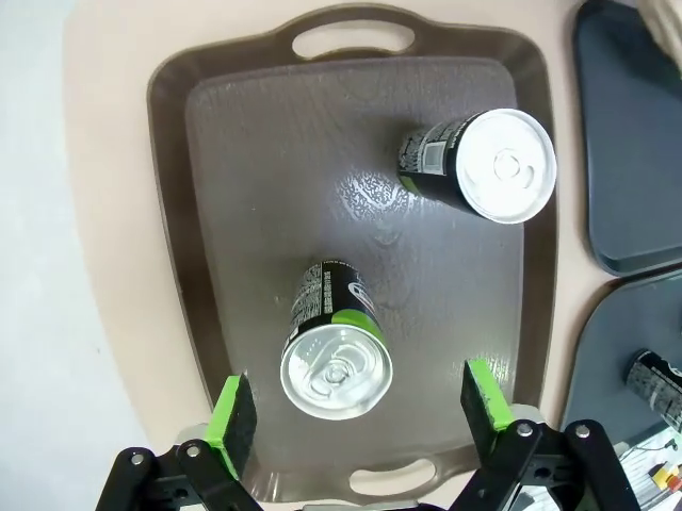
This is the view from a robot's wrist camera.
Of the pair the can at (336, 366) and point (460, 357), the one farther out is point (460, 357).
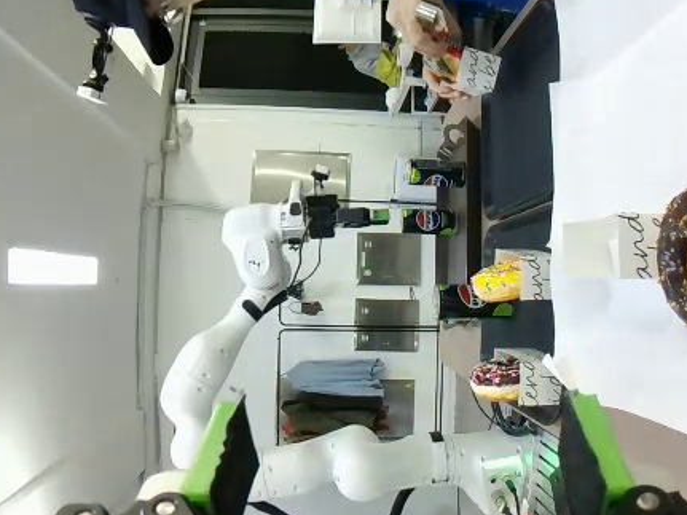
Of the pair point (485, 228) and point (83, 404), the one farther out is point (83, 404).
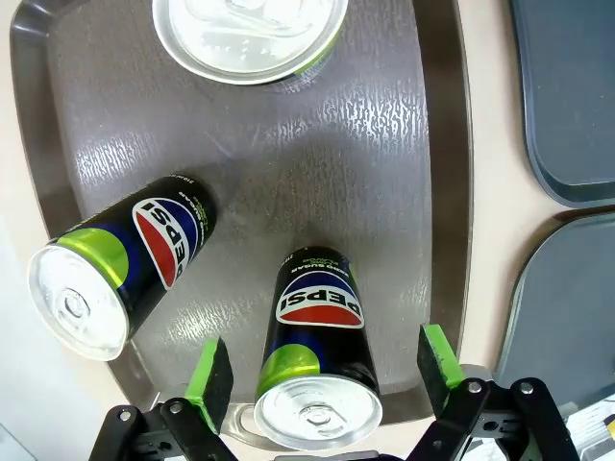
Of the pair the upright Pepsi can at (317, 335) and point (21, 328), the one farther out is point (21, 328).
